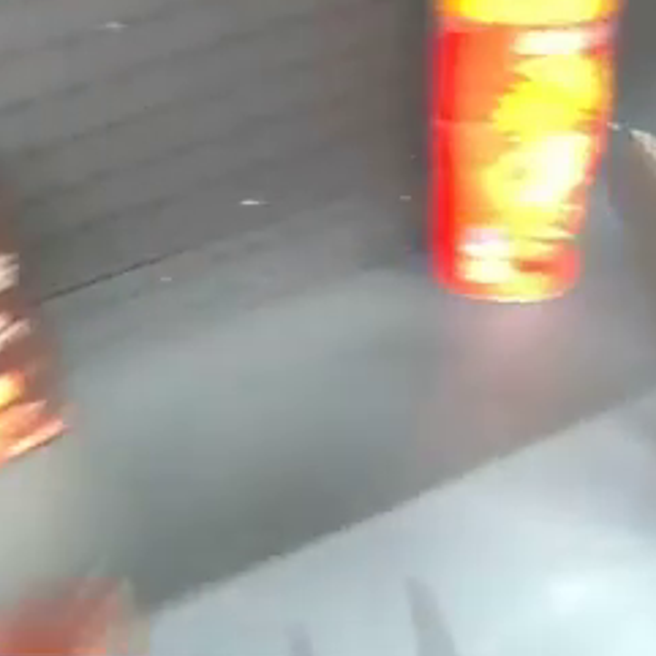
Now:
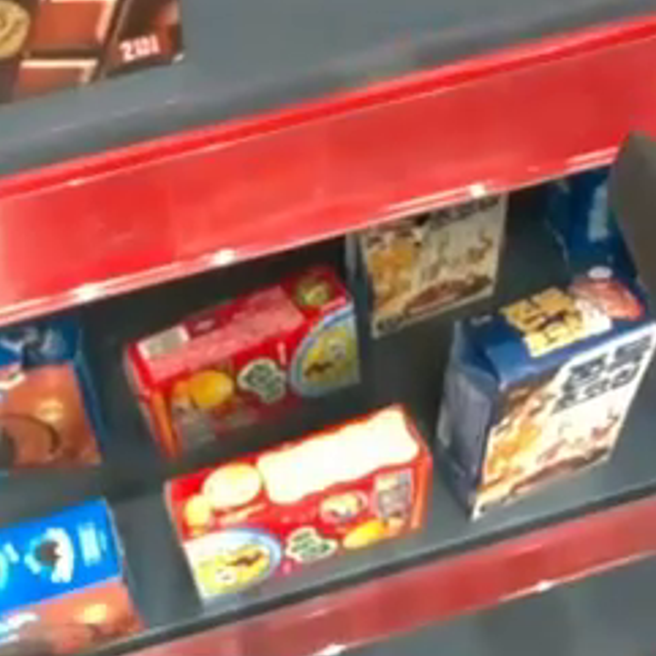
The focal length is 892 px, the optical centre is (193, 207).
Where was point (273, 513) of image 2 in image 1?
out of view
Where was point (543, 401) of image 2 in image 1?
out of view
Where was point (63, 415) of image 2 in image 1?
out of view
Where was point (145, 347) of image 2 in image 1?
out of view
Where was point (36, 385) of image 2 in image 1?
out of view
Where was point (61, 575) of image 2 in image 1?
out of view
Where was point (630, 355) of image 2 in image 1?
out of view
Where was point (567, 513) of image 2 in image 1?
out of view
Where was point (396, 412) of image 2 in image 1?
out of view
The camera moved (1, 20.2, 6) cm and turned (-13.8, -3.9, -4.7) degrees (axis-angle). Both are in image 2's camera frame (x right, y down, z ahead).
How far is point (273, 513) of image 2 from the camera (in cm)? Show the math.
Match in image 1: out of view, so can't triangulate
Depth by eye ≈ 45.8 cm
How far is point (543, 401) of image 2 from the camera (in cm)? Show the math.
Match in image 1: out of view, so can't triangulate
Depth by eye ≈ 44.3 cm
